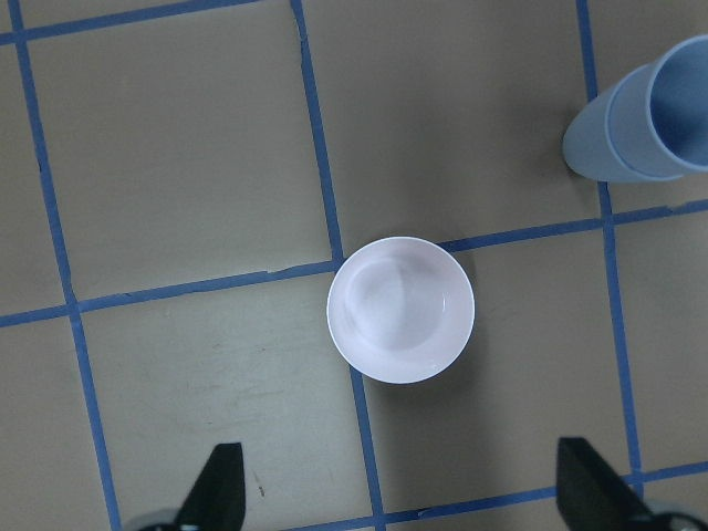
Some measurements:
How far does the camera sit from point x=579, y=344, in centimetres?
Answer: ~46.6 cm
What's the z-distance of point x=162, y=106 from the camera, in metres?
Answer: ~0.452 m
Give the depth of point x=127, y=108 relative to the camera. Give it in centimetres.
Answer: ~45.2 cm
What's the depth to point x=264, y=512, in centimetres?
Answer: ~47.8 cm
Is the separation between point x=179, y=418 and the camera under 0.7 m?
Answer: Yes
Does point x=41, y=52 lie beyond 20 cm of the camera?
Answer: Yes
